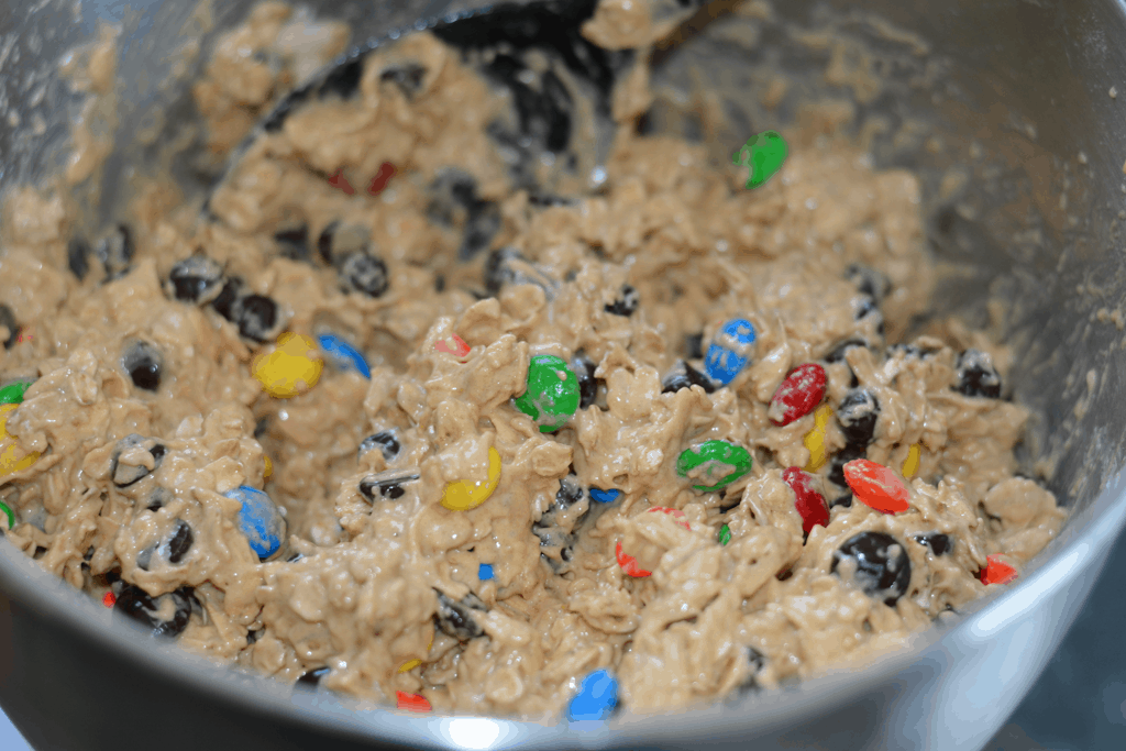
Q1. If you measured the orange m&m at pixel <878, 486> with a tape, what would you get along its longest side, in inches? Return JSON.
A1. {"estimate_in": 0.5}

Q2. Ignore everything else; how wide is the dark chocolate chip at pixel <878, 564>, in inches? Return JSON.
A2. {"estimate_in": 0.5}

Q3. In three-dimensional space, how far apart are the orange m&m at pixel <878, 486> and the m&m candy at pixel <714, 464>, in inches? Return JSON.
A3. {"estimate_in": 1.1}

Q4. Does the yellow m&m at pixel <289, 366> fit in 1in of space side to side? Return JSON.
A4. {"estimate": true}

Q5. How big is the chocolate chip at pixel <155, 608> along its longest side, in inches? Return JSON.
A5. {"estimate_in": 0.5}

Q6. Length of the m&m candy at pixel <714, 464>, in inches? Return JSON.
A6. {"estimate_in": 0.5}

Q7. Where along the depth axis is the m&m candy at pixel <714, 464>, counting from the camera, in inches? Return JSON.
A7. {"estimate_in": 9.4}

